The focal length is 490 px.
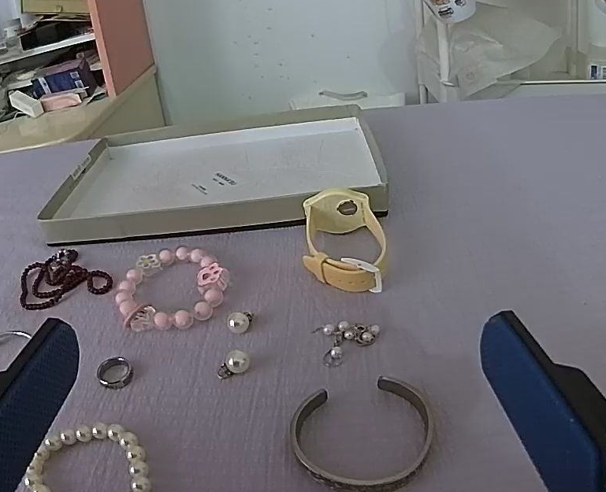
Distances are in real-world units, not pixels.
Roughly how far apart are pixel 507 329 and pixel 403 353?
0.557 ft

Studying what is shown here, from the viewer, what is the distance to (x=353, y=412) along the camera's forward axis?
0.232 m

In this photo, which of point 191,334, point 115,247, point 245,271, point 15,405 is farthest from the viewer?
point 115,247

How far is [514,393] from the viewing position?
9.2 centimetres

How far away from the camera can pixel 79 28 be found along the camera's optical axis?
0.773m

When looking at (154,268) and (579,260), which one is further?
(154,268)

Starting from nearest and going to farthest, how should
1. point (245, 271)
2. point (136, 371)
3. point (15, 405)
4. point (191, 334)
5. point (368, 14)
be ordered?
point (15, 405), point (136, 371), point (191, 334), point (245, 271), point (368, 14)

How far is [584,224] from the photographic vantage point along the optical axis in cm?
32.9

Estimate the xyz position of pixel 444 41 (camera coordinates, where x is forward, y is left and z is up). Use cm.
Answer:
(70.9, -23.3, 32.3)

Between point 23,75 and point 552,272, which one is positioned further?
point 23,75

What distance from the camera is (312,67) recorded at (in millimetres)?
1000

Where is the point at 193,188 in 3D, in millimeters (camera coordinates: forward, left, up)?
(440, 101, 52)

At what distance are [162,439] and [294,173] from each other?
0.916 feet

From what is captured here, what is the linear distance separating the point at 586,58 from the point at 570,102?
1.047 feet

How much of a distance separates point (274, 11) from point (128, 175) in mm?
633

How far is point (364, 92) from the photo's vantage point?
3.366 feet

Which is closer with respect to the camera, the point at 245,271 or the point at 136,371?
the point at 136,371

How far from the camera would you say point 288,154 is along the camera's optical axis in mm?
472

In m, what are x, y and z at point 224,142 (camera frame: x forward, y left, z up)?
(0.514, 0.085, 0.111)

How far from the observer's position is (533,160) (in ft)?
1.366

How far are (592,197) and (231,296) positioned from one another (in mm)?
300

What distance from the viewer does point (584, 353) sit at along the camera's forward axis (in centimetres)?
23.6

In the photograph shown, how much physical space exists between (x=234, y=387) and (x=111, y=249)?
0.182 m
